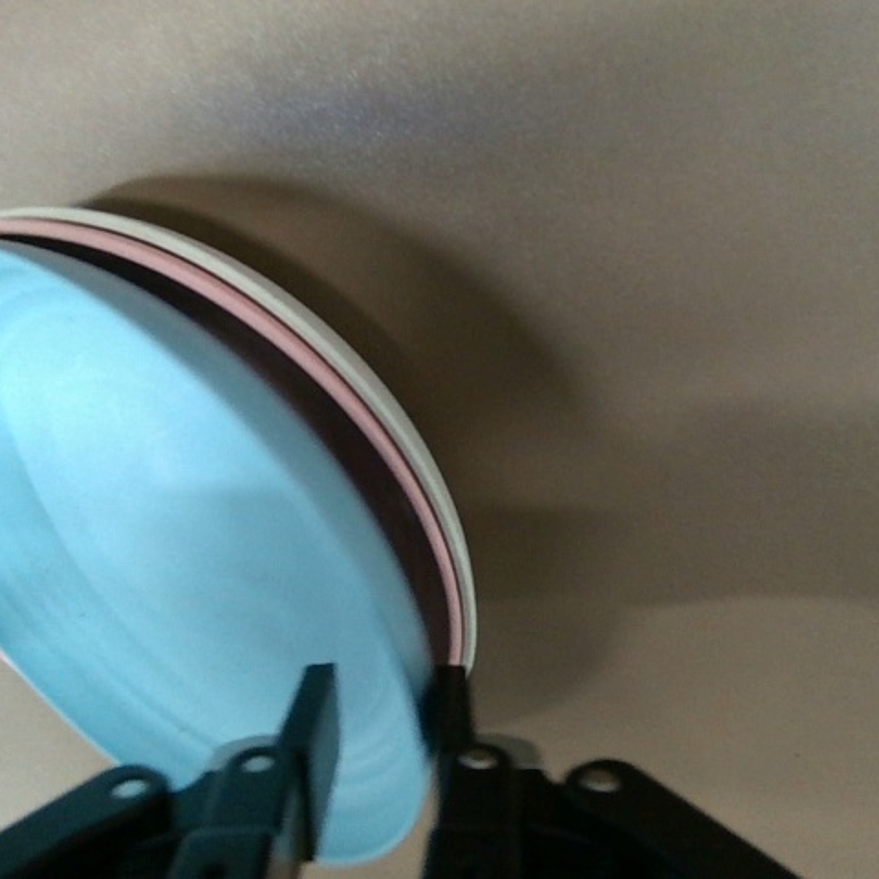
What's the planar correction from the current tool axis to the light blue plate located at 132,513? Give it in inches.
The gripper should go 3.0 inches to the left and 1.3 inches up.
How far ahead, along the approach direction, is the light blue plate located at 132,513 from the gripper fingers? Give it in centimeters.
4.5 centimeters from the fingertips.
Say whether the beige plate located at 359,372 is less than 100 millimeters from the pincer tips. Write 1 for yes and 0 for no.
1
